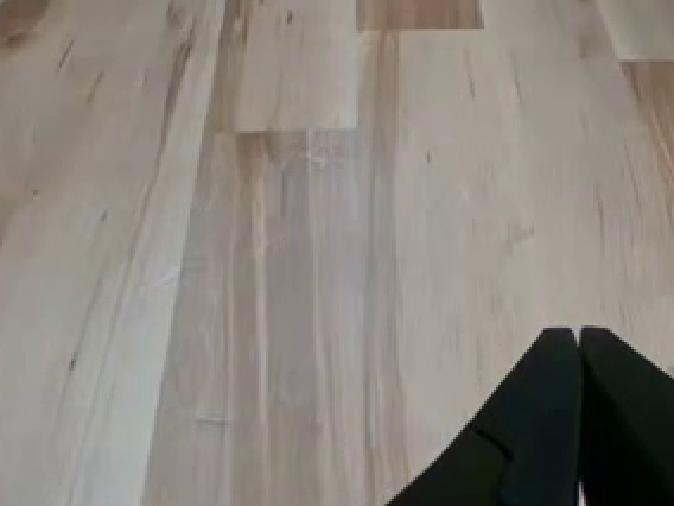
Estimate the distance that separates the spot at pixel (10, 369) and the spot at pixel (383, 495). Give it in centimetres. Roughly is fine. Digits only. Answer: 9
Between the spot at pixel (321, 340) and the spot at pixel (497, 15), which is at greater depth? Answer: spot at pixel (497, 15)
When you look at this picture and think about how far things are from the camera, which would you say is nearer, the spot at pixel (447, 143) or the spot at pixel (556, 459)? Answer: spot at pixel (556, 459)
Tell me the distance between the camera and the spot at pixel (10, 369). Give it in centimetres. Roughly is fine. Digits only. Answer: 19
